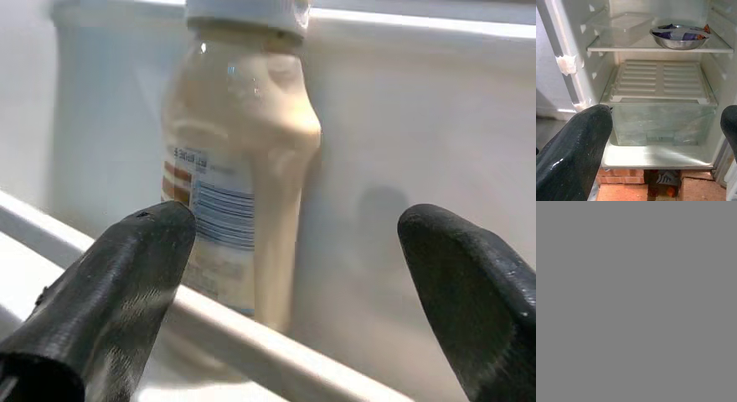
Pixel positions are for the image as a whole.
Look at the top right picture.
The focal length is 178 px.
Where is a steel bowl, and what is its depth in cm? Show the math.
Pixel: (680, 37)
Edges: (652, 36), (709, 37)
Size in pixels = sqrt((709 - 652)^2 + (37 - 36)^2) = 57 px
Real size ≈ 14.0 cm
Depth = focal length * real size / size in pixels = 178 * 14.0 / 57 = 43.7 cm
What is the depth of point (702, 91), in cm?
57.3
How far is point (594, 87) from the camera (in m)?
0.511
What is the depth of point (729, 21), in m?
0.469
